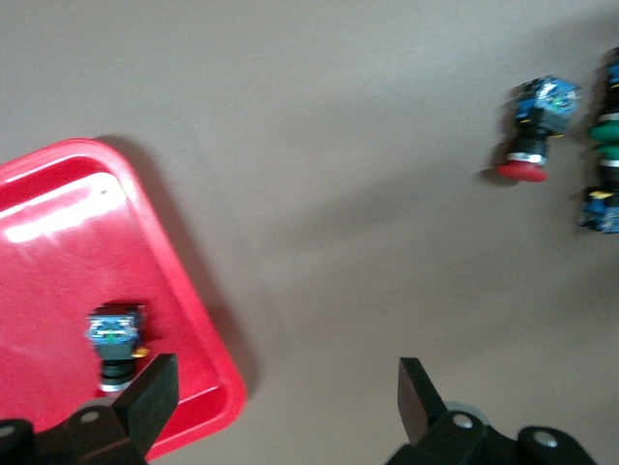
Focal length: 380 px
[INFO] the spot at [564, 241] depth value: 36.2 cm
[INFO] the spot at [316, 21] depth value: 29.1 cm
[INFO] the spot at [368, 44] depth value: 30.0 cm
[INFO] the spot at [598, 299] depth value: 38.2 cm
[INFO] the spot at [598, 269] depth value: 37.4 cm
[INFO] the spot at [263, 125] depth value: 30.3 cm
